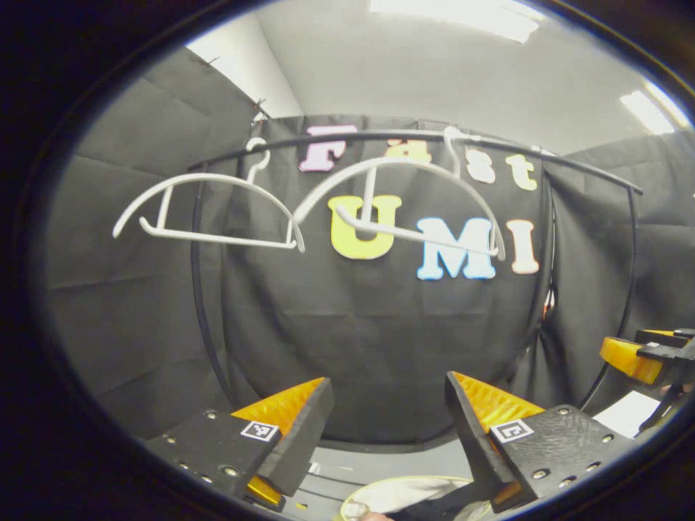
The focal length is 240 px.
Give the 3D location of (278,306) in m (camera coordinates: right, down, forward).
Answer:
(-0.303, 0.220, 0.949)

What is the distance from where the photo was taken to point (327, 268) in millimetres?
929

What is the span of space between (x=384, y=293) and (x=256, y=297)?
1.845 ft

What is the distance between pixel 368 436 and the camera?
2.451 feet

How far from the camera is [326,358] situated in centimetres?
86.0

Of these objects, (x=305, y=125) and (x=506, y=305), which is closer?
(x=506, y=305)

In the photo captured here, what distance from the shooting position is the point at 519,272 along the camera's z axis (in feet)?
2.432

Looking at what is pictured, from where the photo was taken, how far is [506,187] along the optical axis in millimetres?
795

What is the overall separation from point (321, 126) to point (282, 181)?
1.454 feet

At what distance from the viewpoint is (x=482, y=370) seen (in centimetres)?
69.9

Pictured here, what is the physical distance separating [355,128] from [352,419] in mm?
1603

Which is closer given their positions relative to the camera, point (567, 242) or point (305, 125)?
point (567, 242)

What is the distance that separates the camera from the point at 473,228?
2.732 feet

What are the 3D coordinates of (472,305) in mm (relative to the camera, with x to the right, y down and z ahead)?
(466, 197, 765)

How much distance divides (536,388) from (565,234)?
0.810 m

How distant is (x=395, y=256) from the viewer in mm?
868

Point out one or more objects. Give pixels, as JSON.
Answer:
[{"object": "black rail", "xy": [432, 136]}]
